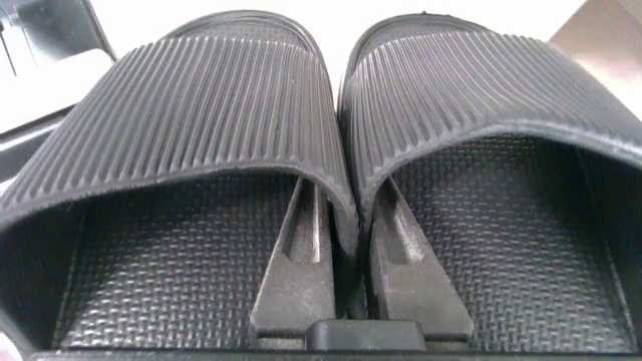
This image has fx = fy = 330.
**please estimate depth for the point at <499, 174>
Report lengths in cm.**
about 13 centimeters

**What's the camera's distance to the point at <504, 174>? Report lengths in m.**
about 0.13 meters

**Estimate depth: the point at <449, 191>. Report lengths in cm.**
about 12 centimeters

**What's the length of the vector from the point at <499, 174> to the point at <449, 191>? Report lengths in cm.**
about 3 centimeters

